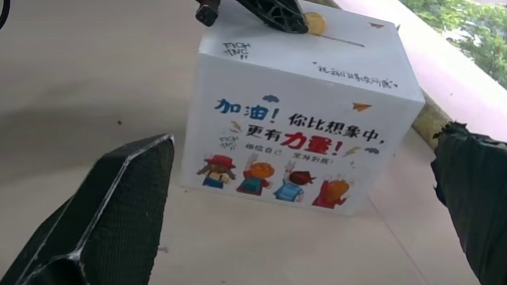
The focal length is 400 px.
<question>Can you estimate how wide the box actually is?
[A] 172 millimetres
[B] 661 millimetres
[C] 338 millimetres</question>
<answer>[A] 172 millimetres</answer>
